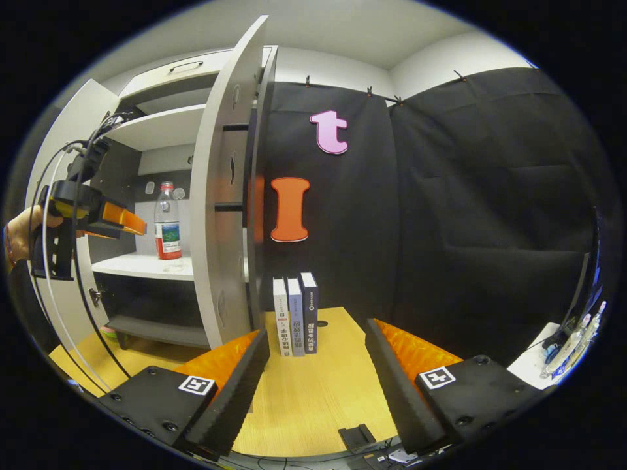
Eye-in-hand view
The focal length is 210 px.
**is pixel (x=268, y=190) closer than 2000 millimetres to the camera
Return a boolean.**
True

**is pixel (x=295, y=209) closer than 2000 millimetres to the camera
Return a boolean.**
True

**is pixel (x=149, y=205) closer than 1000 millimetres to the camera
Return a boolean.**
True

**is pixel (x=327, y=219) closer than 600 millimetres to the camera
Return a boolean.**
False

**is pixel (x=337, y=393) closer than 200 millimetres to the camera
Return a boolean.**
False

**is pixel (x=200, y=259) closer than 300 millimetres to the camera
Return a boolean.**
True

